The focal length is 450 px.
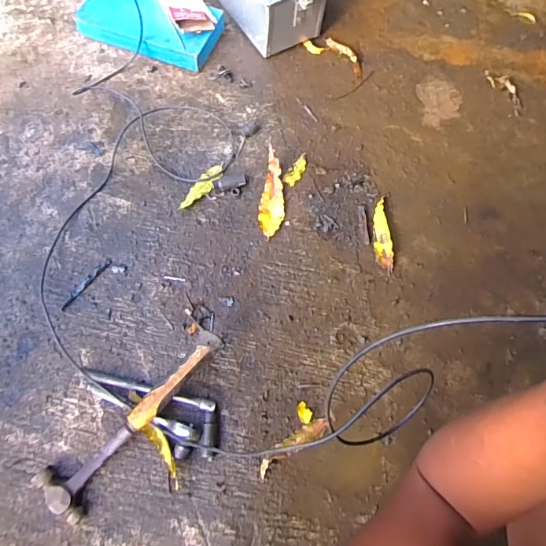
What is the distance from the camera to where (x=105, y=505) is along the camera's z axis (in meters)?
0.671

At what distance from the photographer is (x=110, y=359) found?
2.484 feet

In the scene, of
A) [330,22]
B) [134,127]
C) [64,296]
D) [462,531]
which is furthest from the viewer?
[330,22]

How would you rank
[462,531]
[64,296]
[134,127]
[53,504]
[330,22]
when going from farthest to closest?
1. [330,22]
2. [134,127]
3. [64,296]
4. [53,504]
5. [462,531]

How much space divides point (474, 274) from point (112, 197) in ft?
2.328

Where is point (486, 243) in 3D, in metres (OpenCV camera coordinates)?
(0.421, -0.058, 0.895)

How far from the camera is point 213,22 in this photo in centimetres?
98.7

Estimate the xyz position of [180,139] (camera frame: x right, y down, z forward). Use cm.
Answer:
(-19.3, -27.8, 94.8)

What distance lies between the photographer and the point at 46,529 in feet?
2.122

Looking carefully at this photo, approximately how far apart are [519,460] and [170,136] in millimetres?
869

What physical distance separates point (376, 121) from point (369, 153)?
9.1 cm

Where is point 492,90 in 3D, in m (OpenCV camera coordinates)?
(0.508, -0.422, 1.049)

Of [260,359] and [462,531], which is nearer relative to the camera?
[462,531]

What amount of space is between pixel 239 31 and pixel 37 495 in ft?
3.337

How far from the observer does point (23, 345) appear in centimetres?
76.1

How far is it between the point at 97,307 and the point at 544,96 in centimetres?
107.9

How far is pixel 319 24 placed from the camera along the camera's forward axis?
103.7 cm

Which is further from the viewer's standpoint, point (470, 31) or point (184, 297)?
point (470, 31)

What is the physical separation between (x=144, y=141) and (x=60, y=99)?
0.229 m

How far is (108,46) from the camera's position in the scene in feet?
3.387

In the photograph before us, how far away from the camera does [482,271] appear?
34.21 inches

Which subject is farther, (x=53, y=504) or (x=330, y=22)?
(x=330, y=22)

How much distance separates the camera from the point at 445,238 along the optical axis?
88.8 centimetres
